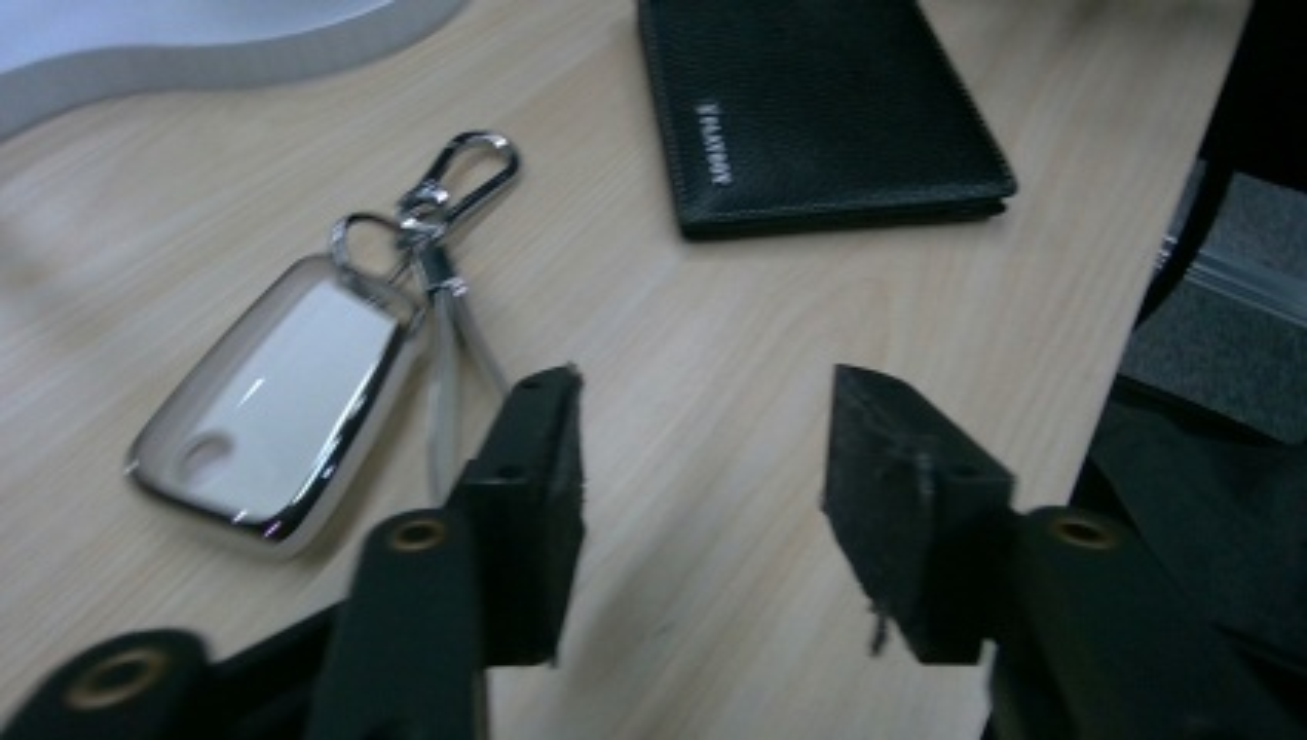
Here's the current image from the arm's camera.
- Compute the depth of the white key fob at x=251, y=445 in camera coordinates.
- 0.137 meters
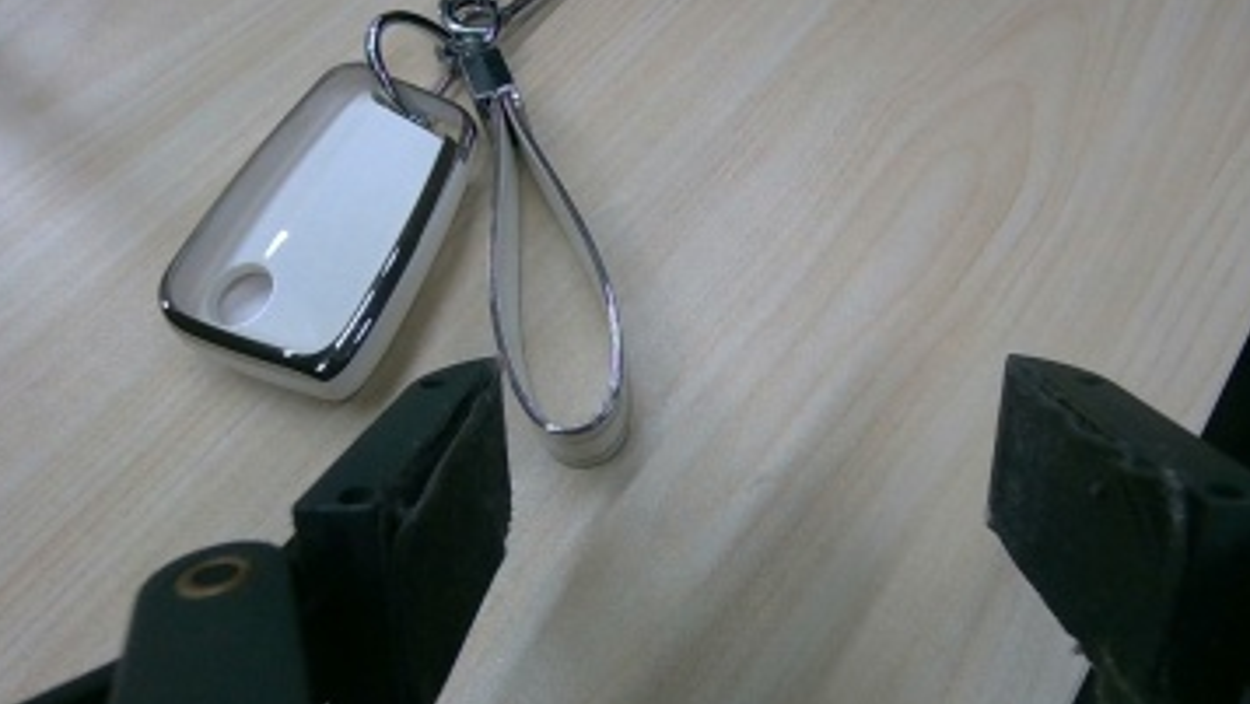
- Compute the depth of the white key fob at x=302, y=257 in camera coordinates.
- 0.139 meters
